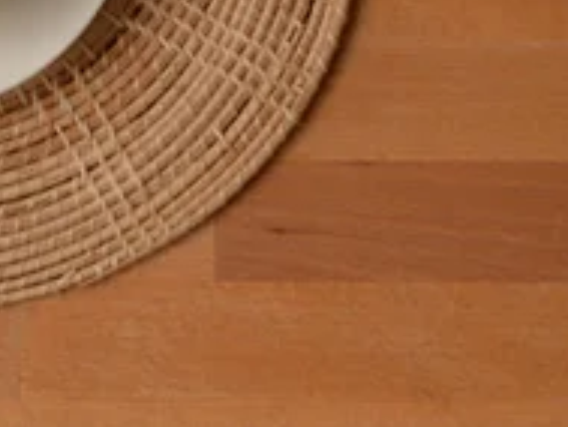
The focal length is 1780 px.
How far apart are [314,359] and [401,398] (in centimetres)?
5

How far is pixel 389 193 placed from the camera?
0.87 metres

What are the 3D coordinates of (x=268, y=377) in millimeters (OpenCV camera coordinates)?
(-7, 81, 880)

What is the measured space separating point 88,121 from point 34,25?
0.07 m

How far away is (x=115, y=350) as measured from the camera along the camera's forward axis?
884 mm

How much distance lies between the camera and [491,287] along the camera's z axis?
0.87 m

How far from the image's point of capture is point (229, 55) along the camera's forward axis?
85 centimetres

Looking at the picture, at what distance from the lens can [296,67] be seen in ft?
2.81

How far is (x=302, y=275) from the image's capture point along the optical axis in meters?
0.88

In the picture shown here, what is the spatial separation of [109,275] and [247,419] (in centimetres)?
10

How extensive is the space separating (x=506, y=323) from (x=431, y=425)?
0.21 feet

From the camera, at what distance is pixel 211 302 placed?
2.89 ft

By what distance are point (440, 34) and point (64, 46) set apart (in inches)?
7.4

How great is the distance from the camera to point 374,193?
0.87m

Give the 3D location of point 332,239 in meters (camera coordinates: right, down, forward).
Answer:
(0.02, 0.01, 0.88)

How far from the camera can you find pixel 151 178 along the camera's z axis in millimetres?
861

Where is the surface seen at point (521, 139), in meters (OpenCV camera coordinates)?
(0.12, -0.04, 0.87)

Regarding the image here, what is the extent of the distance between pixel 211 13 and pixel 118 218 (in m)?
0.11
